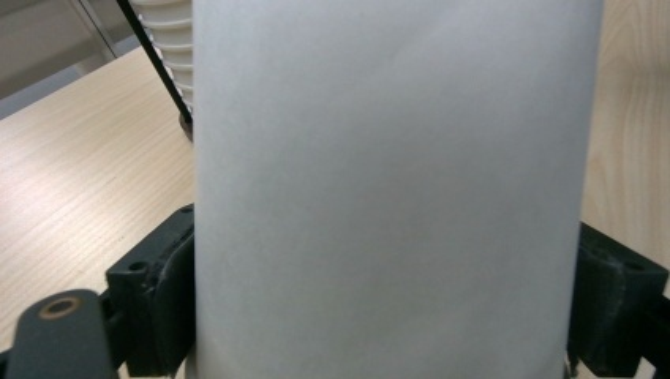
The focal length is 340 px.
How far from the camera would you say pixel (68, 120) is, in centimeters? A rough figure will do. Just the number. 35
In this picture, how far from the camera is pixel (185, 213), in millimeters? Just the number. 84
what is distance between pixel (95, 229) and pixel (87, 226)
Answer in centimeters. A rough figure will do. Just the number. 1
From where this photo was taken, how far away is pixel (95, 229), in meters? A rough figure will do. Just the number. 0.23
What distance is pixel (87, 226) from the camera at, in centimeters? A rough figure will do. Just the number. 23
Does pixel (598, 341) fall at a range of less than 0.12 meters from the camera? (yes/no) yes
